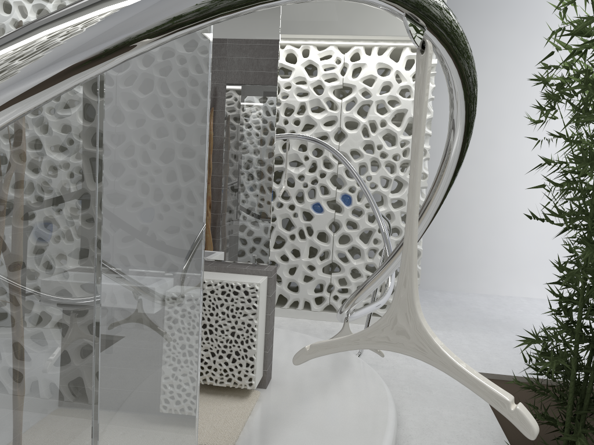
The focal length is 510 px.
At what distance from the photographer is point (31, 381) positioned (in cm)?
130

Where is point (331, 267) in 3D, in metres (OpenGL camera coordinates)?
(0.47, -0.62, -7.07)

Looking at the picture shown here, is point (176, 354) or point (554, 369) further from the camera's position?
point (554, 369)

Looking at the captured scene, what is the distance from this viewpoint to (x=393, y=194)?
5754 mm

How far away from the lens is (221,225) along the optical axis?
146 inches

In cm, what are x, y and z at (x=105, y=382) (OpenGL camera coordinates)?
(-48, -40, -130)

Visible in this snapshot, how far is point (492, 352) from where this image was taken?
5160mm

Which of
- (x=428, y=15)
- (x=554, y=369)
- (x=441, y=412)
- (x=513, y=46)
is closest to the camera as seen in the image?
(x=428, y=15)

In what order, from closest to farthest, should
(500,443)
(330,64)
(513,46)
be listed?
(500,443) → (330,64) → (513,46)

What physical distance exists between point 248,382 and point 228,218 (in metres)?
1.14

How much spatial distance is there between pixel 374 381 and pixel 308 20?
361 centimetres

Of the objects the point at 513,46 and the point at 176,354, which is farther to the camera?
the point at 513,46

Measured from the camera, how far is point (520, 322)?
6.34 metres

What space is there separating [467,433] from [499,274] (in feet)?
15.8

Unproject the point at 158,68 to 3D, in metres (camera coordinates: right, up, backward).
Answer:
(-0.40, 0.45, -1.49)

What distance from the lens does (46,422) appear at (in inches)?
51.2

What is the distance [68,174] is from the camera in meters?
1.23

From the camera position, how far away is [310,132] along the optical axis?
5.81m

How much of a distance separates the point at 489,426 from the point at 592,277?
123 cm

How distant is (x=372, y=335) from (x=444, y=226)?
7347 mm

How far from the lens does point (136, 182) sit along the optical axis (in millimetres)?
1399

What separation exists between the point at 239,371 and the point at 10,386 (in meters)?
2.17

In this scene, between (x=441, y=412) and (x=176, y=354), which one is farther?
(x=441, y=412)
